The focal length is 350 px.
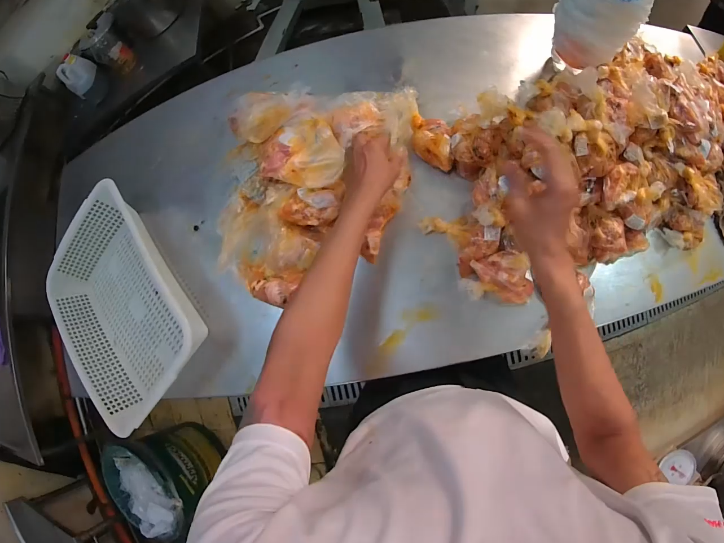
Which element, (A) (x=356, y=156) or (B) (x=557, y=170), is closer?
(B) (x=557, y=170)

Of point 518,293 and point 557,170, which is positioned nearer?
point 557,170

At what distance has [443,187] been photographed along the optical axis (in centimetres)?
56.3

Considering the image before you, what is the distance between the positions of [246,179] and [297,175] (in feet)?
0.463

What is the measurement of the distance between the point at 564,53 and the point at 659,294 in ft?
1.663

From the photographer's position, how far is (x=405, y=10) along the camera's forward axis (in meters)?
1.373

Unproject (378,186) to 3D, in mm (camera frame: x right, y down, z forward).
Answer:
(22, -115, 460)

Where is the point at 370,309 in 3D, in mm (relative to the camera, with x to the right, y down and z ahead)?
(15, 64, 588)

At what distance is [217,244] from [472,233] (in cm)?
46.1

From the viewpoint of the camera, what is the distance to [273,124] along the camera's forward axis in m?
0.589

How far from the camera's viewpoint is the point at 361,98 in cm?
58.4

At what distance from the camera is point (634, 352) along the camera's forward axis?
1166mm

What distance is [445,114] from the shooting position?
575mm

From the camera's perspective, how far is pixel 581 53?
17.11 inches

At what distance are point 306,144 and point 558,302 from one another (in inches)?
18.46

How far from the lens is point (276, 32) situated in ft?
4.483

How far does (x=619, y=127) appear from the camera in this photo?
0.397m

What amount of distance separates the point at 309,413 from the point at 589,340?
305 millimetres

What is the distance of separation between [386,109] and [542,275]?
1.380 ft

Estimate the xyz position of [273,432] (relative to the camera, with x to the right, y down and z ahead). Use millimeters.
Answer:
(-77, 135, 263)
